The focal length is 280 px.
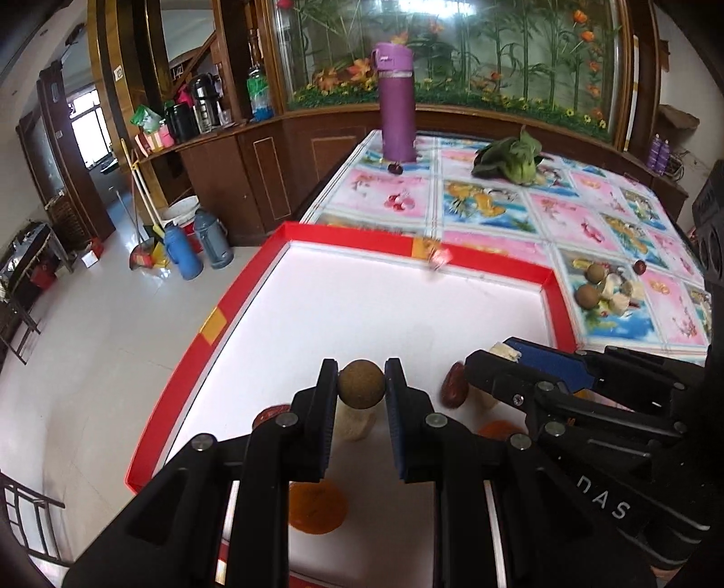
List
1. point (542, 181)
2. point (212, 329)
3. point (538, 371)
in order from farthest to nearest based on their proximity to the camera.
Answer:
point (542, 181)
point (212, 329)
point (538, 371)

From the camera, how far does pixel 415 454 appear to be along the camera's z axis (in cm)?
6.9

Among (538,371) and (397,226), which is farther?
(397,226)

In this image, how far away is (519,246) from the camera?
273 mm

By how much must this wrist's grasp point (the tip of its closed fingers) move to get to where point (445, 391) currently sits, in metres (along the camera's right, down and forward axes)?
(0.053, 0.022, 0.028)

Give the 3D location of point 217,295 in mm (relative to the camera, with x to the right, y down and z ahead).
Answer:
(-761, -15, 1359)

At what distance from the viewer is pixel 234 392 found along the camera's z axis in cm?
17.1

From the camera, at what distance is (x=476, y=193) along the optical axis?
1.179 feet

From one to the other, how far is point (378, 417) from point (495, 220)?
0.918ft

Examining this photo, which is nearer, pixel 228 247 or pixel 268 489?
pixel 268 489

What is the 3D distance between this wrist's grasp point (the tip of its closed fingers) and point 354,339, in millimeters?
69

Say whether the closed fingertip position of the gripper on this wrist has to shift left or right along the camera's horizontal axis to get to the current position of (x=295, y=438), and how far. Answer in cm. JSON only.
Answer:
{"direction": "left", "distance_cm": 1.9}

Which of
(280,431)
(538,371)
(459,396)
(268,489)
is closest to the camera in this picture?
(268,489)

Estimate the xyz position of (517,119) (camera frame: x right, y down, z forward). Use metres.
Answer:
(0.712, -0.807, 0.909)

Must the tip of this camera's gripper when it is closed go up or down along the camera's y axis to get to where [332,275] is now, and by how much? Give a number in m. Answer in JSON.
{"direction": "up", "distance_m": 0.055}

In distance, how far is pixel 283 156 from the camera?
1.28 m

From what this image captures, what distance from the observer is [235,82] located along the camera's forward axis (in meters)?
0.98

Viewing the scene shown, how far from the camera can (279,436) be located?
0.07 m

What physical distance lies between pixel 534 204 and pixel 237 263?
1.54 meters

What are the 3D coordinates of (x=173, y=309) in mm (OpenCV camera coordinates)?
(-1047, 61, 1322)

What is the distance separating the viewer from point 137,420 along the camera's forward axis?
874 millimetres

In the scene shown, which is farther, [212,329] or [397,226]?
[397,226]

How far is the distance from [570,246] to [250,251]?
162.1 cm

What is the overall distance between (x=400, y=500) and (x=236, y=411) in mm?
117

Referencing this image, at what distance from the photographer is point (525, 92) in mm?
864

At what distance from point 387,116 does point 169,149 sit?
1.42 meters

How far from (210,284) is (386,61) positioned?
145.3cm
